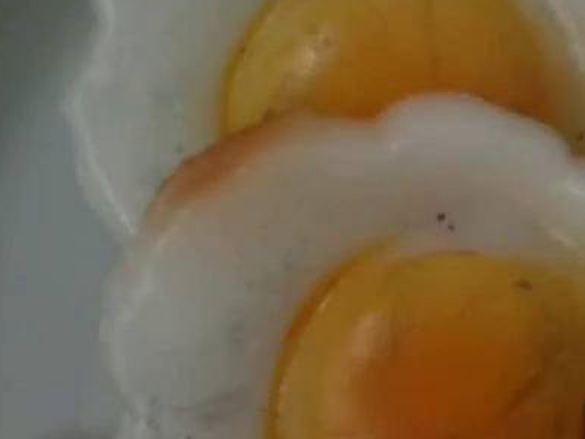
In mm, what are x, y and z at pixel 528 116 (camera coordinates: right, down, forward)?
(27, -12, 159)

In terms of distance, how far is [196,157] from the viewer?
15.7 centimetres

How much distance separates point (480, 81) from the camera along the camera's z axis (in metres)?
0.158

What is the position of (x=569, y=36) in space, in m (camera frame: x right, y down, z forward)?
(0.032, -0.021, 0.159)

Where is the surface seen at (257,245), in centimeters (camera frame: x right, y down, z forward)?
(-0.4, 0.3, 15.3)

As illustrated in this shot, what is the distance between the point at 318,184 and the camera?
153 mm

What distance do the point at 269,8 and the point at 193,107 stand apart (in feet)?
0.050

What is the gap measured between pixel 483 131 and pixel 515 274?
0.016 metres

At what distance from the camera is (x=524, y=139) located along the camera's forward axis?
15.5 centimetres

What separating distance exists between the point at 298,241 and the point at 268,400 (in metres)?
0.019

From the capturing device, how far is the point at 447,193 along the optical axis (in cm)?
15.4

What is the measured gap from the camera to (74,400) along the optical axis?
17.9 cm

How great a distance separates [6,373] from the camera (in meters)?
0.179

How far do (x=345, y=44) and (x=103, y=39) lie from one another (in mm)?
30

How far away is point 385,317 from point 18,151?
5.4 cm

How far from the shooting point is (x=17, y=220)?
176 millimetres

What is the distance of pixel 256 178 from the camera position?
153 millimetres
